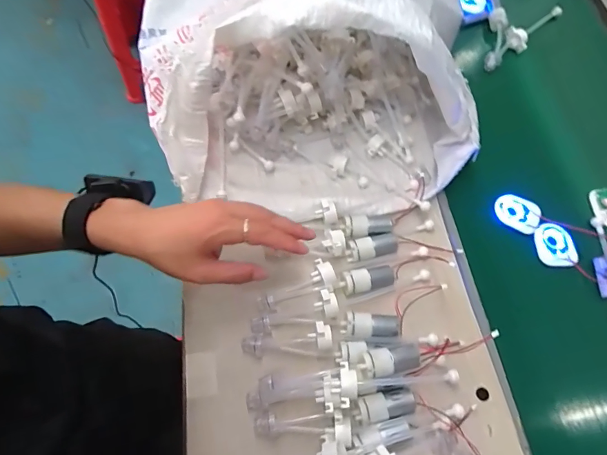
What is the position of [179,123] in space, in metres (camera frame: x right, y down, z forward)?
(-0.145, -0.122, 0.460)

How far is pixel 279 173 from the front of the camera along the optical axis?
0.535 meters

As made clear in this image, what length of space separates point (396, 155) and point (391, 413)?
1.066 ft

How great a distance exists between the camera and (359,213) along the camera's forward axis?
19.56 inches

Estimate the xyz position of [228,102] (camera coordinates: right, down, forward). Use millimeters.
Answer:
(-96, -161, 505)

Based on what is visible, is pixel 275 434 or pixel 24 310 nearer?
pixel 275 434

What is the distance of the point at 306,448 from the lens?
384 millimetres

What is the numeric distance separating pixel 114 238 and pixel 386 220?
306 mm

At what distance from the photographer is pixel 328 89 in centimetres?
48.3

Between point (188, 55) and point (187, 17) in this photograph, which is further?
point (187, 17)

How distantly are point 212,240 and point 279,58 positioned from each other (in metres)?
0.248

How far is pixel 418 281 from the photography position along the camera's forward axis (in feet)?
1.518

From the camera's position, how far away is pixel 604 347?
0.498 m

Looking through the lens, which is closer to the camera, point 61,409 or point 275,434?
point 275,434

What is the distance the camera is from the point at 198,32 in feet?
1.313

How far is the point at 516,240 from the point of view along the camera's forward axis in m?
0.520

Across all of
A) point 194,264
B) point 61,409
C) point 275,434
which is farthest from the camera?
point 61,409

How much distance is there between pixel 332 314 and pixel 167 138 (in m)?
0.275

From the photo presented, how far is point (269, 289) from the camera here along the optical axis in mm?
464

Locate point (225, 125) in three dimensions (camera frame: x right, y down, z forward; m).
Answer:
(-0.103, -0.135, 0.522)

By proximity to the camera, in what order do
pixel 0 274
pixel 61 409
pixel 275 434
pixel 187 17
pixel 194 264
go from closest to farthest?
1. pixel 194 264
2. pixel 275 434
3. pixel 61 409
4. pixel 187 17
5. pixel 0 274

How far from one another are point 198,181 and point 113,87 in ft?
5.537

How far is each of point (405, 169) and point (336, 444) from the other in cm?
34.6
